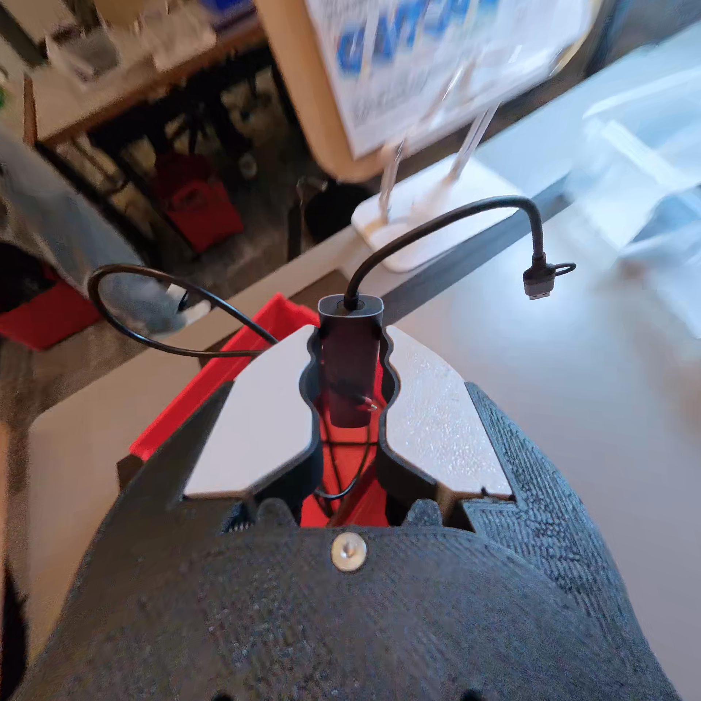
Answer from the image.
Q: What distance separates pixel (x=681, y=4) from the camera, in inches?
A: 67.9 inches
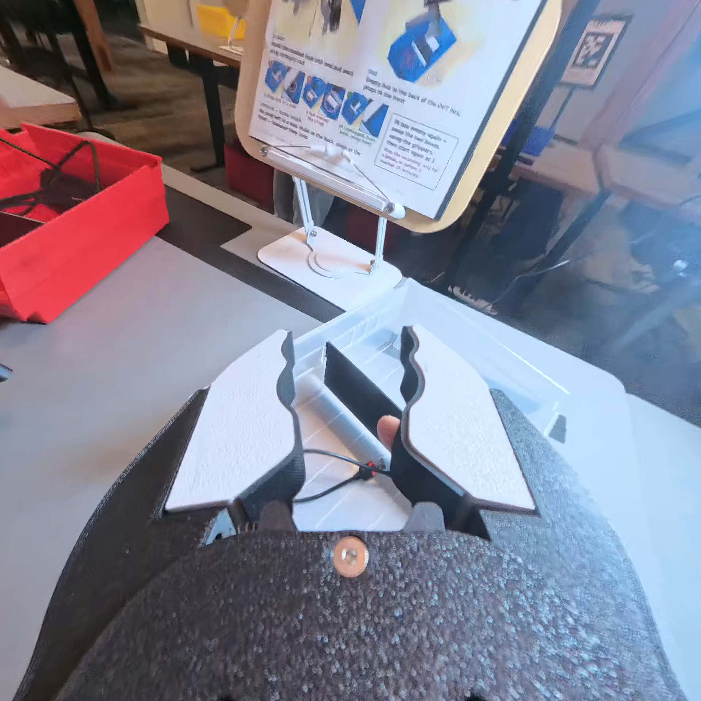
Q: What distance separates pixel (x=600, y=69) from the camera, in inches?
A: 68.2 inches
